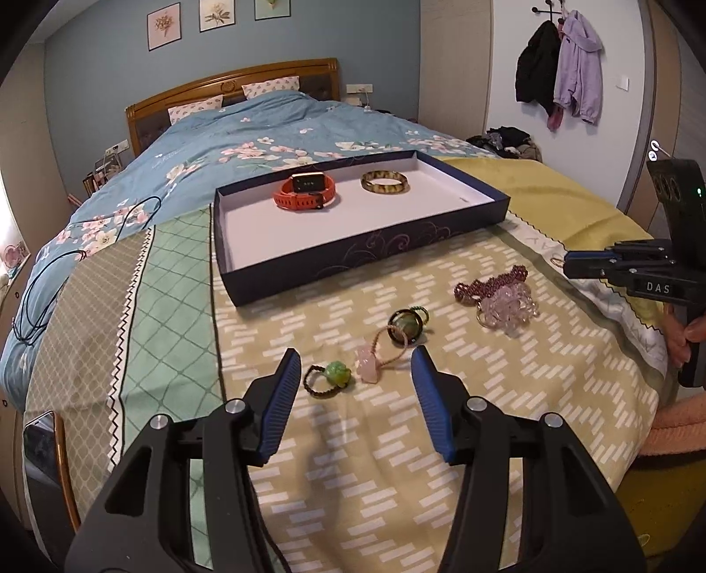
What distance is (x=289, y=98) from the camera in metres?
1.535

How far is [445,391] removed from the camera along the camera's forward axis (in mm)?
79

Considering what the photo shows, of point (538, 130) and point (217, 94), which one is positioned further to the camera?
point (217, 94)

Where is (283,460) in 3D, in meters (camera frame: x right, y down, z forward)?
(-0.036, 0.088, 0.111)

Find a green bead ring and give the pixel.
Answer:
(329, 379)

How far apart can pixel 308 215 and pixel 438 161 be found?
0.676 feet

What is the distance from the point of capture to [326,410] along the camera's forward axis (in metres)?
0.133

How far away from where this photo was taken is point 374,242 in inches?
8.26

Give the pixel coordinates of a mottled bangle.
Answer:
(384, 182)

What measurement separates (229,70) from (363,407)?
2.417 metres

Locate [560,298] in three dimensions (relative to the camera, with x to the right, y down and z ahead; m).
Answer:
(0.179, 0.013, 0.189)

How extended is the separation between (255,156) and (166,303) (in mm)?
565

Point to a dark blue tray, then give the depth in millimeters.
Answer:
(353, 260), 212 millimeters

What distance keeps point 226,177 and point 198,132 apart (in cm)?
118.9

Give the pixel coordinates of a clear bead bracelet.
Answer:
[510, 306]

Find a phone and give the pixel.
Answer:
(42, 445)

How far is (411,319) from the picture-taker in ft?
0.534

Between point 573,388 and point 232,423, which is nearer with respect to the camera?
point 232,423

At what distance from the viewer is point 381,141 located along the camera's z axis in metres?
0.900

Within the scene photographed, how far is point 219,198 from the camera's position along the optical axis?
0.948 ft

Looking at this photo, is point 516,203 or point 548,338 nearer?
point 548,338

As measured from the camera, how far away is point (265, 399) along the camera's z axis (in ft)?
0.254

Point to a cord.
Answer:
(369, 362)
